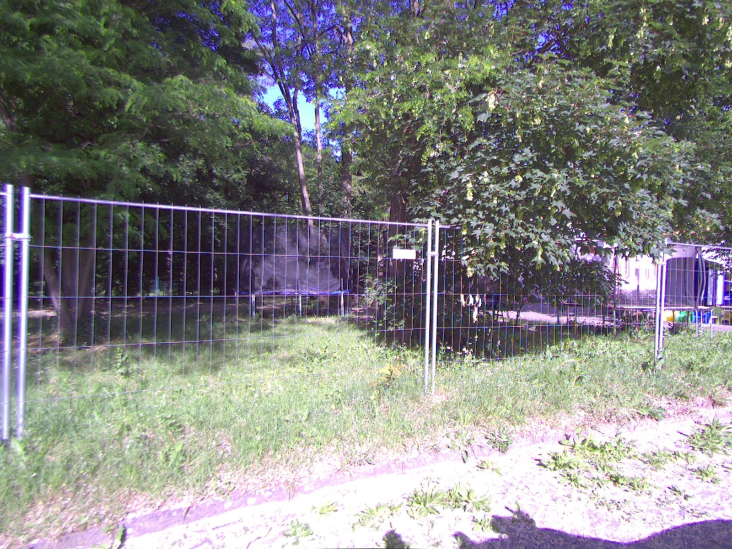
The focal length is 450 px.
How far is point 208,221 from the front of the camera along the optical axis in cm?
1882

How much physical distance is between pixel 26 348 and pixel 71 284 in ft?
5.11

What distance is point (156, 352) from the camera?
7.06 meters

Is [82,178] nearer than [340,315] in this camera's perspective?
Yes

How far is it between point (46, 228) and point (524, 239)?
7587mm

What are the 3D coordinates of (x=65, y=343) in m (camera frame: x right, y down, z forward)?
(-5.45, 1.21, 8.27)

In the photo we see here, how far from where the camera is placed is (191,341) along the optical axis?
8.53 metres

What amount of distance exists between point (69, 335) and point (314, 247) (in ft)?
20.9

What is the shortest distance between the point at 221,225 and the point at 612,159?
1700cm

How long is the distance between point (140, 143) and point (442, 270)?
4863 millimetres

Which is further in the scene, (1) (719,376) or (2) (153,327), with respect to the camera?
(2) (153,327)

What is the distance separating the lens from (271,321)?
38.9ft

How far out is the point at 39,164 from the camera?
19.4 feet

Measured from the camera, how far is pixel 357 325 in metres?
11.0

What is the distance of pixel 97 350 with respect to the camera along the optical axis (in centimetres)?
745

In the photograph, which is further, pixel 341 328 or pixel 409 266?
pixel 341 328

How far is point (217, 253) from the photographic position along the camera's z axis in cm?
2130

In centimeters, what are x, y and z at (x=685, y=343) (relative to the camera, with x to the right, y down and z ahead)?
(612, 127, 849)

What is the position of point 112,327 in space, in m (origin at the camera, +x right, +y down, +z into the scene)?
(-5.10, 1.03, 9.18)

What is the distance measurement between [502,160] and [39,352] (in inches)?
298

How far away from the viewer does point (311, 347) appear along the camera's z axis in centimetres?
722

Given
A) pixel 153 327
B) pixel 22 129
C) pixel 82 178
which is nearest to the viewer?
pixel 22 129

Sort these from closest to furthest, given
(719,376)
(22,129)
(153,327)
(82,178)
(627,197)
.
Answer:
(627,197), (719,376), (22,129), (82,178), (153,327)
